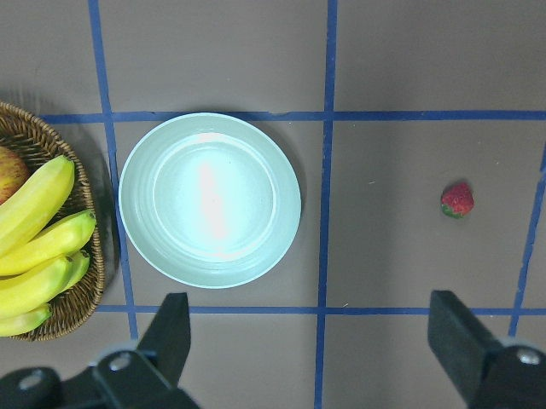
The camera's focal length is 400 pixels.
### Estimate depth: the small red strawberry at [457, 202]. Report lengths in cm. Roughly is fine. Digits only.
42

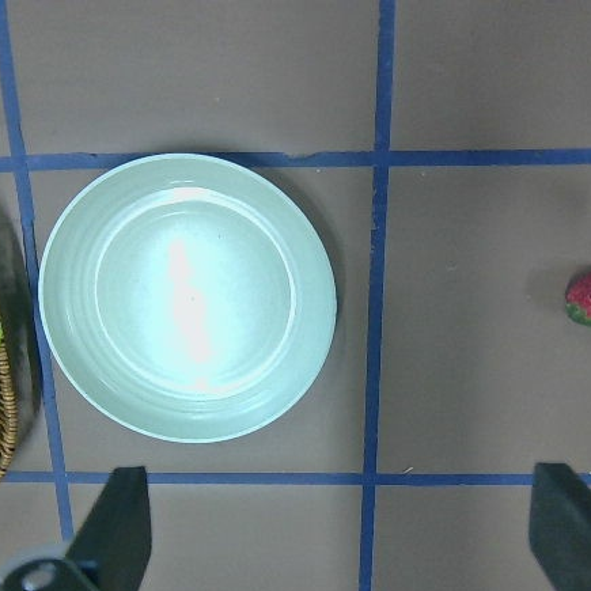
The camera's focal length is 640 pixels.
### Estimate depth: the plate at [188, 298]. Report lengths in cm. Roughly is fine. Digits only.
44

